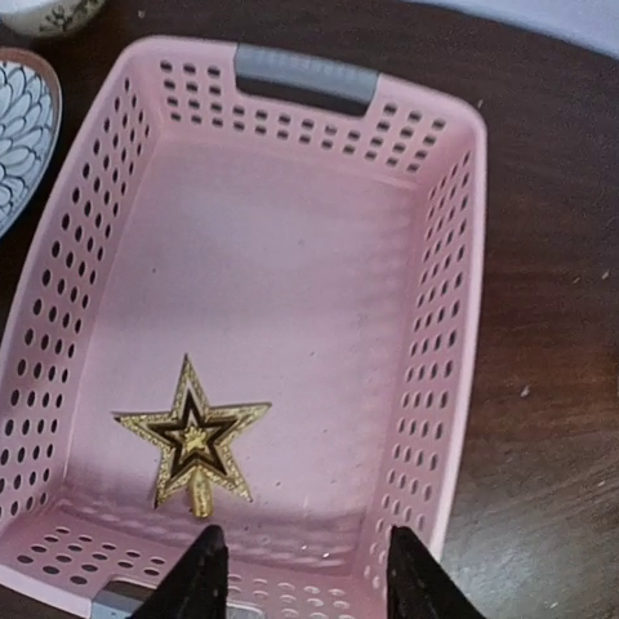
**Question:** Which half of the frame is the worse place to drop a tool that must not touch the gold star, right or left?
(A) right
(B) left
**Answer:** B

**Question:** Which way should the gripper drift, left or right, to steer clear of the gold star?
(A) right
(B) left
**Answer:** A

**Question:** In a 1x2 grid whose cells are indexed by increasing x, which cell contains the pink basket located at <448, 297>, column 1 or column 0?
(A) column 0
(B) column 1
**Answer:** B

